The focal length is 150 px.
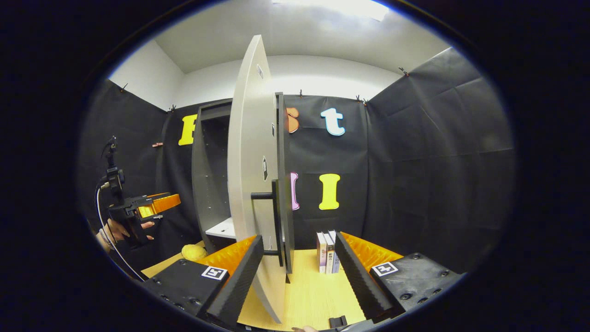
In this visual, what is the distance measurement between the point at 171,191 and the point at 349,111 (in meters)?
1.598

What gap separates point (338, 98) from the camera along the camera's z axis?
104.9cm

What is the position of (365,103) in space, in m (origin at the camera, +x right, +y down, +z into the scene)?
(0.584, -0.626, 1.035)

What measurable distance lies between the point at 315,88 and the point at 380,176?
1.009m

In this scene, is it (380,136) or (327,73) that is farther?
(327,73)

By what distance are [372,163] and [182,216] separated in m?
1.520

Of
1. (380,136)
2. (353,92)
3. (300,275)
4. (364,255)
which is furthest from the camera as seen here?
(353,92)

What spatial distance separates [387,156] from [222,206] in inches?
40.33

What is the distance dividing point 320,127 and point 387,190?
67.6 cm

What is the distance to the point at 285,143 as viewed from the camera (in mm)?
500

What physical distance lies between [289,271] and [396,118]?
1056mm

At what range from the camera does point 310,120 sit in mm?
1018

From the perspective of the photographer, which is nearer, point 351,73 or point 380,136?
point 380,136

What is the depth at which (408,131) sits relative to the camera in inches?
24.67

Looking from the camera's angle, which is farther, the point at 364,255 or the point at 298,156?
the point at 298,156

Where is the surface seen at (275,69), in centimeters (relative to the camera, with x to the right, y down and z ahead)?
(-21.2, -119.1, 121.5)

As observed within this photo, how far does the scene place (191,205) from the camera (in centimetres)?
87.8

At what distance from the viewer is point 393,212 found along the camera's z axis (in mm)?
716

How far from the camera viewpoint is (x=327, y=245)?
1.701 ft

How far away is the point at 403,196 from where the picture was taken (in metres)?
0.659

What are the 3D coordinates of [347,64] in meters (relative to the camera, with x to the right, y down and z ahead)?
(0.612, -1.405, 1.248)

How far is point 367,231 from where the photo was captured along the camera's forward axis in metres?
0.932

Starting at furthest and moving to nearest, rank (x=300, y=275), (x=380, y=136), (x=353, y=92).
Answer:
(x=353, y=92) → (x=380, y=136) → (x=300, y=275)
